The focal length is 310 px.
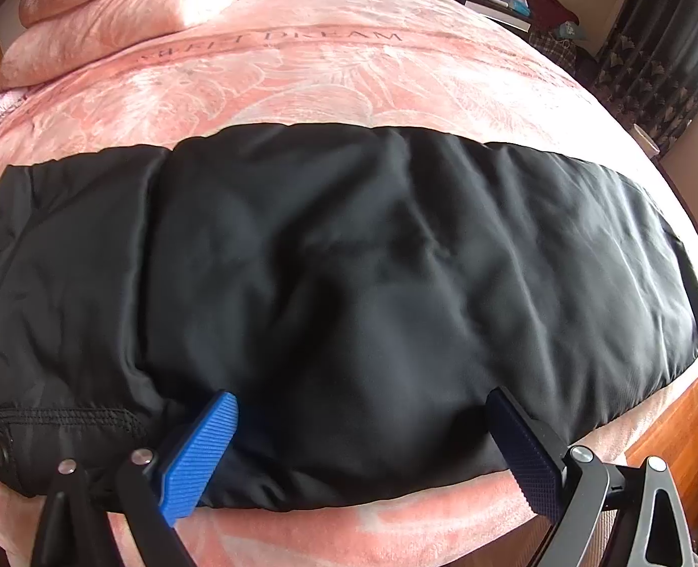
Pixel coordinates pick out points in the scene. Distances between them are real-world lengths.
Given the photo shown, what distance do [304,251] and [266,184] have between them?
0.138 ft

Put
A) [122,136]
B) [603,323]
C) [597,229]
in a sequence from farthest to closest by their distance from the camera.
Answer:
[122,136], [597,229], [603,323]

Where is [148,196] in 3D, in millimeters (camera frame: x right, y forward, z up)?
(-109, 137, 49)

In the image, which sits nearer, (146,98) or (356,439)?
(356,439)

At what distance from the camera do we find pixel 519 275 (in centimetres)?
13.4

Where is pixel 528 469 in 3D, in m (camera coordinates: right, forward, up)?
(0.054, 0.068, -0.055)

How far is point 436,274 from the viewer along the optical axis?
12.8cm

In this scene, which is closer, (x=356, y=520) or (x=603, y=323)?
(x=356, y=520)

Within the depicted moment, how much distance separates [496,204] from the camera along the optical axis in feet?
0.50

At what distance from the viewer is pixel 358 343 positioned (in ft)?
0.37

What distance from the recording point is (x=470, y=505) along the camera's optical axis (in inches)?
4.02

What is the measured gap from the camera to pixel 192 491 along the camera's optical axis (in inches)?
2.52

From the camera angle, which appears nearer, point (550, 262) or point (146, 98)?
point (550, 262)

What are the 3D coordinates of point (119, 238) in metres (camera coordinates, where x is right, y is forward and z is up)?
(-0.114, 0.121, 0.024)

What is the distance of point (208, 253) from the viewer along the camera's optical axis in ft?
0.42

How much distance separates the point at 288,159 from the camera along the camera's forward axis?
5.84 inches

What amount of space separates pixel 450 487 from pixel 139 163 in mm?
233

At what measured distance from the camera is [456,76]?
300 millimetres

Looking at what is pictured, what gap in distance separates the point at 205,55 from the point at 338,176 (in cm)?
34.6

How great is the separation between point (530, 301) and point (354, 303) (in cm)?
8.5

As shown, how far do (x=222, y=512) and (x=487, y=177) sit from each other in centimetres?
22.0

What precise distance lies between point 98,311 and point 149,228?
0.161ft

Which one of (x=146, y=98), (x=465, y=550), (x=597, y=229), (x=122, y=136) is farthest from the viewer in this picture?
(x=146, y=98)
